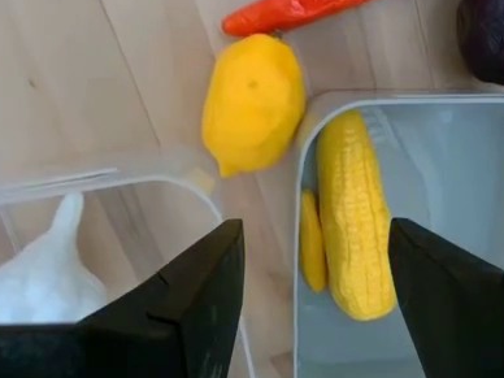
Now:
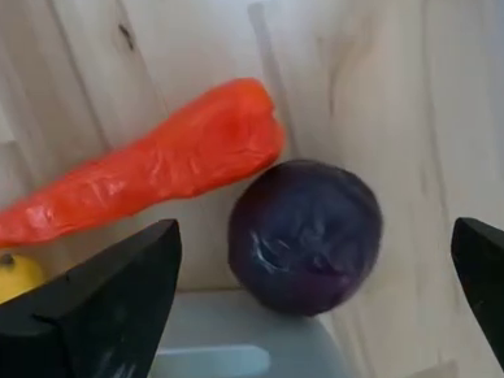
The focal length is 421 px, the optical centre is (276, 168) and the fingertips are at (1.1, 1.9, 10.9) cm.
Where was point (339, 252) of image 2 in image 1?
out of view
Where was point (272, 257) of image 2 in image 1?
out of view
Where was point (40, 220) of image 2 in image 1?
out of view
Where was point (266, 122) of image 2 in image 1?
out of view
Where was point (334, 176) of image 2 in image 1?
out of view
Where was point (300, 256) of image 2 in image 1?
out of view
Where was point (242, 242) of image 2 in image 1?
[491, 2]
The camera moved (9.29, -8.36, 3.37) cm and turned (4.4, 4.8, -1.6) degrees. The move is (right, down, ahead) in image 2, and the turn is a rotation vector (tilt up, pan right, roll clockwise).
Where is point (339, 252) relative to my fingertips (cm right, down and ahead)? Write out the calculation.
In image 1: out of view, so can't triangulate
Depth by eye ≈ 15.1 cm
Right of the camera = (x − centre x) × depth ÷ focal length = (339 − 276) × 15.1 ÷ 421 = 2.3 cm
Down from the camera = (y − centre y) × depth ÷ focal length = (252 − 168) × 15.1 ÷ 421 = 3.0 cm
Offset = (right, down, depth) − fingertips = (2.3, 3.0, 15.1) − (1.1, 1.9, 10.9) = (1.2, 1.1, 4.2) cm
Between the fingers? no
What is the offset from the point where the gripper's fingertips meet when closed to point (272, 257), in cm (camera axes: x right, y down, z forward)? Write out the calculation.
In image 1: out of view, so can't triangulate
Depth by eye ≈ 15.3 cm
Right of the camera = (x − centre x) × depth ÷ focal length = (272 − 276) × 15.3 ÷ 421 = -0.1 cm
Down from the camera = (y − centre y) × depth ÷ focal length = (257 − 168) × 15.3 ÷ 421 = 3.2 cm
Offset = (right, down, depth) − fingertips = (-0.1, 3.2, 15.3) − (1.1, 1.9, 10.9) = (-1.2, 1.3, 4.4) cm
Between the fingers? no
